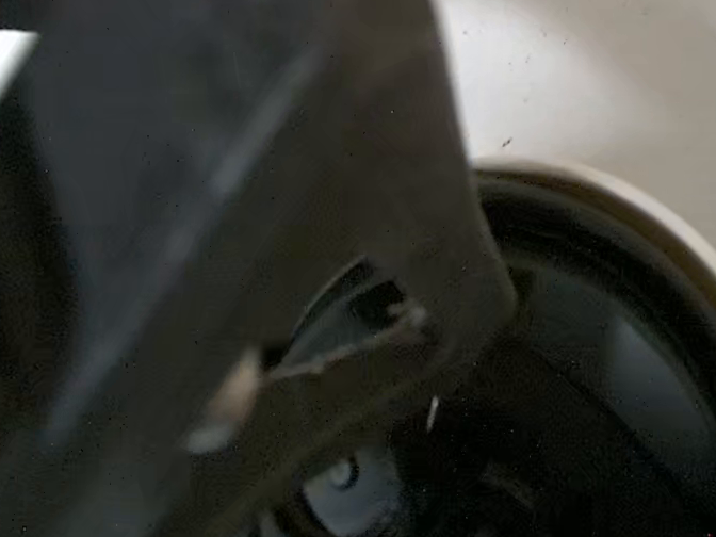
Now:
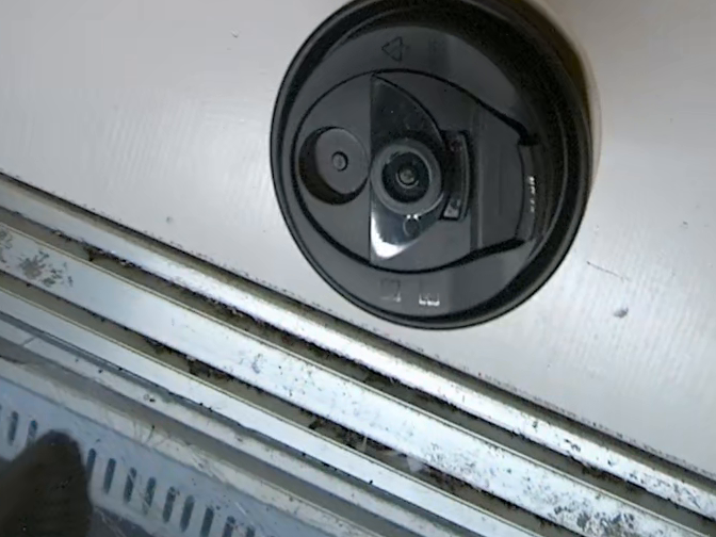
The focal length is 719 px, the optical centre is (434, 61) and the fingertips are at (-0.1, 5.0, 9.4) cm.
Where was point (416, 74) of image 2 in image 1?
[544, 371]
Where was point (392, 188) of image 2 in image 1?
out of view
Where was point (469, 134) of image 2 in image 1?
[590, 513]
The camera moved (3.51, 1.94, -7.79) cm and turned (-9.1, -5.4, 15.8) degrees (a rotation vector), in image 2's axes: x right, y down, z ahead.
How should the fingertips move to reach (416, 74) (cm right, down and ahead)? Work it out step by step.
In image 1: (544, 371)
Lens distortion: small
Corrected for the turn = (544, 371) rotated by (9.1, 5.4, -15.8) degrees = (670, 201)
Parallax in x = 670 − 416 = 254 px
Pixels from centre = 670 − 434 = 236 px
Depth = (focal length × move right − pixels from centre × move ahead) ÷ parallax = (719 × 3.51 − 236 × (-7.79)) ÷ 254 = (2523.69 − (-1838.44)) ÷ 254 = 4362.13 ÷ 254 = 17.2 cm
Right of the camera = (x − centre x) × depth ÷ focal length = (416 − 434) × 17.2 ÷ 719 = -0.4 cm
Down from the camera = (y − centre y) × depth ÷ focal length = (74 − 61) × 17.2 ÷ 719 = 0.3 cm
Offset = (right, down, depth) − fingertips = (-0.4, 0.3, 17.2) − (-0.1, 5.0, 9.4) = (-0.3, -4.7, 7.8) cm
Between the fingers? no
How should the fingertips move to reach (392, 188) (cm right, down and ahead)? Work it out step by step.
In image 1: out of view, so can't triangulate
Estimated depth ≈ 18.0 cm
Right of the camera ≈ -1.1 cm
Down from the camera ≈ 3.0 cm
Offset = (right, down, depth) − fingertips = (-1.1, 3.0, 18.0) − (-0.1, 5.0, 9.4) = (-1.0, -2.0, 8.6) cm
Between the fingers? no
